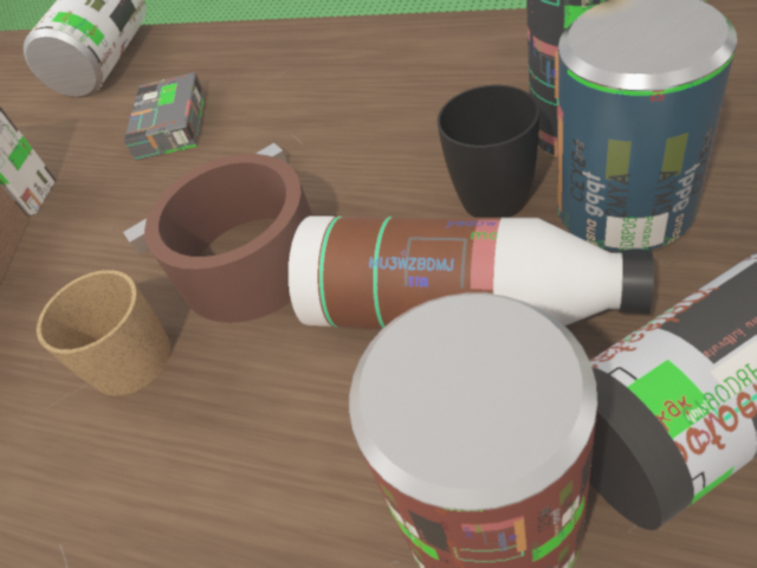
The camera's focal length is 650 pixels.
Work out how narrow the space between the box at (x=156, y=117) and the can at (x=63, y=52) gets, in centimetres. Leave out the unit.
5
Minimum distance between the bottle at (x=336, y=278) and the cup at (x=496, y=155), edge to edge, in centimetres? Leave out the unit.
3
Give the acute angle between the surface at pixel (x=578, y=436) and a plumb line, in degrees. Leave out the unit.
45
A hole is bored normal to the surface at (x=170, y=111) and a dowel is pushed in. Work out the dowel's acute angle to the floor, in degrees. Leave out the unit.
90
